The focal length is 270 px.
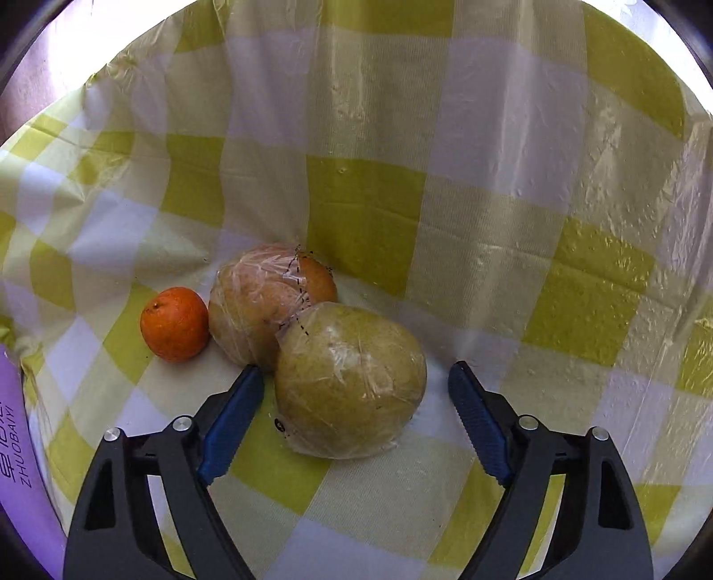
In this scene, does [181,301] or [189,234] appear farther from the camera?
[189,234]

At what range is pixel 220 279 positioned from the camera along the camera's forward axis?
0.11 metres

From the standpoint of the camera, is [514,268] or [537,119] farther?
[514,268]

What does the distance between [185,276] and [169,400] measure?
0.254 feet

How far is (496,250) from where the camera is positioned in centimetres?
9.1

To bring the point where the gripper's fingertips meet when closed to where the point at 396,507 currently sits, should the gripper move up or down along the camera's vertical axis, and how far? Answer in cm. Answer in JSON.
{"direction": "down", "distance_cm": 5.3}

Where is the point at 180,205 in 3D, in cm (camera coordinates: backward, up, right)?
(-14.0, 5.7, -11.2)

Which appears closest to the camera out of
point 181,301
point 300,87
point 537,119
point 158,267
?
point 537,119

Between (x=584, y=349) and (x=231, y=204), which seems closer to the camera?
(x=584, y=349)

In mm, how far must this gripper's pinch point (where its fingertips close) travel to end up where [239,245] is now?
92

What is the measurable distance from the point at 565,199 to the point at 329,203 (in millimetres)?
95

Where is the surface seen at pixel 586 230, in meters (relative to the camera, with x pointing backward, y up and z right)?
(-0.074, 0.025, 0.085)

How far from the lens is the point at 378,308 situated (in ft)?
0.41

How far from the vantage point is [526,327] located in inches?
3.77

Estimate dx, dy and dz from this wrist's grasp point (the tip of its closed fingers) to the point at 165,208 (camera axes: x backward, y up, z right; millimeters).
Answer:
(-13, 93, -128)

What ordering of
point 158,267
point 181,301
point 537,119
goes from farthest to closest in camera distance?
point 158,267, point 181,301, point 537,119

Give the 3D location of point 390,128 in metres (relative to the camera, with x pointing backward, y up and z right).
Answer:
(-0.087, 0.061, 0.012)

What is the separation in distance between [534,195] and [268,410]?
0.458 feet

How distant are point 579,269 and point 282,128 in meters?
0.13

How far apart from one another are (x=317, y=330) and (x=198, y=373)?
0.08 metres

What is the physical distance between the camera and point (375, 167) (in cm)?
9.6

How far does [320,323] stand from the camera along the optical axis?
93 millimetres

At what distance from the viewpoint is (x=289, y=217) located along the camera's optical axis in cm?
12.3

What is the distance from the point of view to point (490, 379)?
4.25 inches

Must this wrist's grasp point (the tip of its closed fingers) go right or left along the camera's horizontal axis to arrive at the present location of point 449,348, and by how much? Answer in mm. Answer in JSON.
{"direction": "right", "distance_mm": 39}

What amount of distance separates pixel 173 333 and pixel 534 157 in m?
0.16

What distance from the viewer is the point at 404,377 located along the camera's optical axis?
0.09 meters
